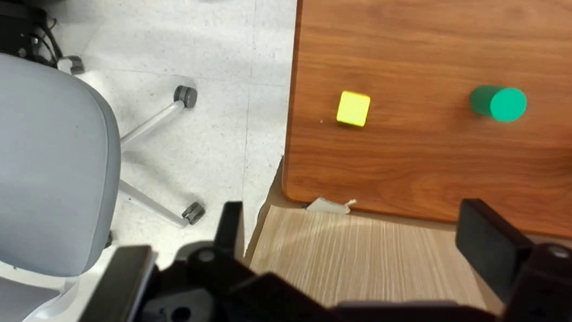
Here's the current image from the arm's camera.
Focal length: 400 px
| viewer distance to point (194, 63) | 1234 mm. |
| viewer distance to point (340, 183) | 467 mm. |
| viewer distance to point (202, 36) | 1211 mm. |
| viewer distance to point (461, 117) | 429 mm. |
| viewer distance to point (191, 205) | 1312 mm. |
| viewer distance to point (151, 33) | 1229 mm. |
